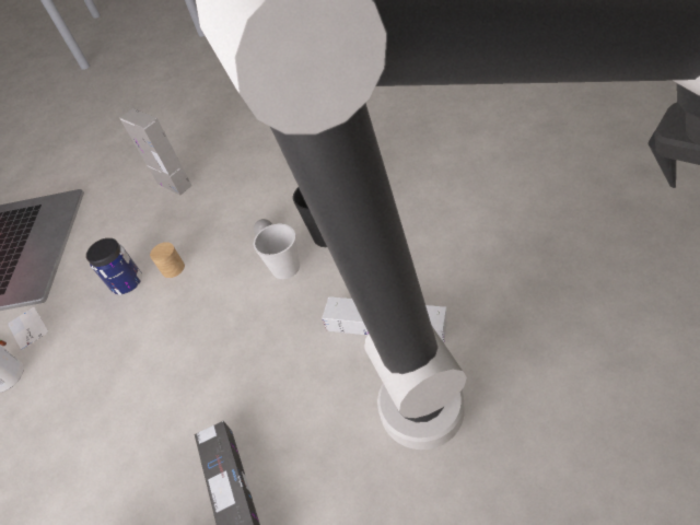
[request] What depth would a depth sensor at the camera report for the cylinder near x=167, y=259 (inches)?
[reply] 40.1
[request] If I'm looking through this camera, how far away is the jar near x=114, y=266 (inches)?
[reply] 38.9
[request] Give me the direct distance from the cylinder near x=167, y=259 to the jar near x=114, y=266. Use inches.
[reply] 3.6
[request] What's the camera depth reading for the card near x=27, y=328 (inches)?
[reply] 40.6
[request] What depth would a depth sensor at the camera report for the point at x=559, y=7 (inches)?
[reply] 15.0
